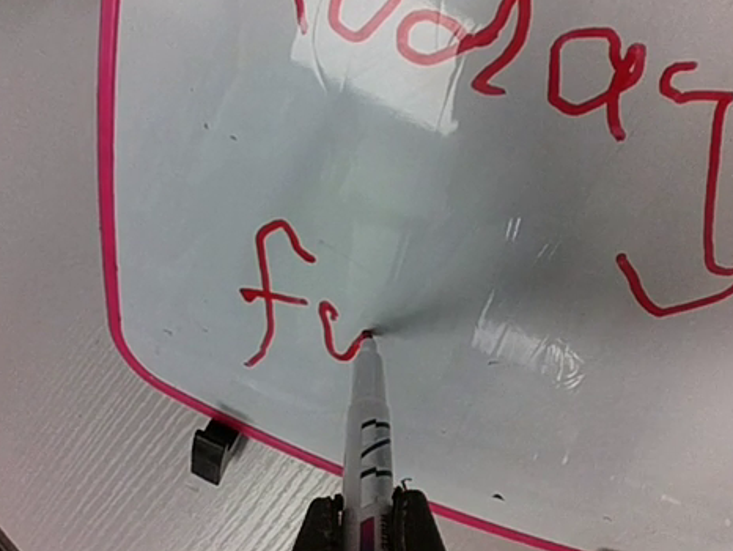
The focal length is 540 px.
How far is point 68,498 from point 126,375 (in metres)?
0.077

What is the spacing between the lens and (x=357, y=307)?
154 millimetres

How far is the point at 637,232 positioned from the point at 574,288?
0.022 meters

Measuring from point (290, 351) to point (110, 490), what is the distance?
0.143 metres

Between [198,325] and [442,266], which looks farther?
[198,325]

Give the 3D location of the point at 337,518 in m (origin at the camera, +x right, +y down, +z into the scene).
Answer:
(-0.005, 0.041, 0.086)

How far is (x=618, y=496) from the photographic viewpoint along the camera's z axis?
0.169m

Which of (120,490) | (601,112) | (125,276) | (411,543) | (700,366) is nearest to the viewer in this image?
(411,543)

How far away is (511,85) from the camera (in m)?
0.108

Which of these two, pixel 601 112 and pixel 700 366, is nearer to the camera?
pixel 601 112

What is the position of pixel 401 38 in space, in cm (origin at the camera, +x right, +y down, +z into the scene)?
(0.8, -5.1, 10.9)

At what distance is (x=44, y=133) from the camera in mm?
259

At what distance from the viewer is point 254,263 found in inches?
6.19

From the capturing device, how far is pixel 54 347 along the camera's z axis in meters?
0.244

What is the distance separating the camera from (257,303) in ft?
0.545

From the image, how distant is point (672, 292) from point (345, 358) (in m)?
0.098

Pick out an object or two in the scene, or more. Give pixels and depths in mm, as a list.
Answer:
- marker (370,417): 116 mm

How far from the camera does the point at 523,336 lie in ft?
0.469
